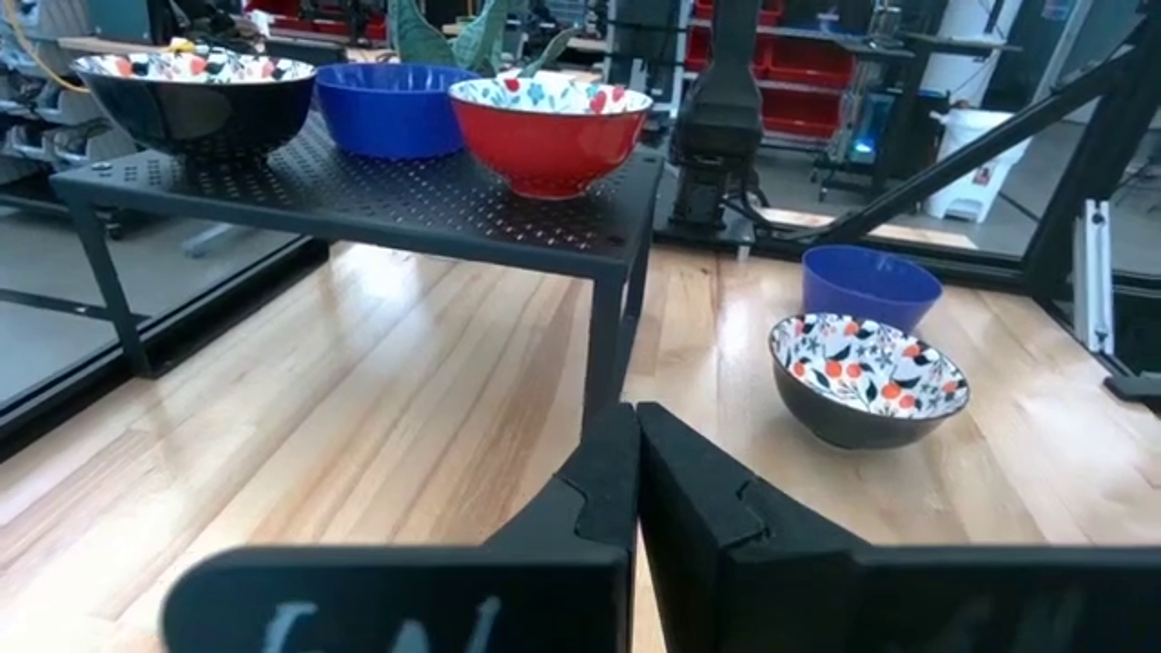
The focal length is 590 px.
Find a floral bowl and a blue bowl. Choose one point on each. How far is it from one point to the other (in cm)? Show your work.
Floral bowl: pixel (211, 106), depth ≈ 30.1 cm
Blue bowl: pixel (889, 280), depth ≈ 53.4 cm
Gap across the image ≈ 47.7 cm
Depth gap = 53.4 − 30.1 = 23.3 cm
Straight-line distance = √(gap across the image² + depth gap²) = √(47.7² + 23.3²) = 53.1 cm
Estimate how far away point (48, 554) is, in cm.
27.1
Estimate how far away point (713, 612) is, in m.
0.063
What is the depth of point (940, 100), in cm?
337.5
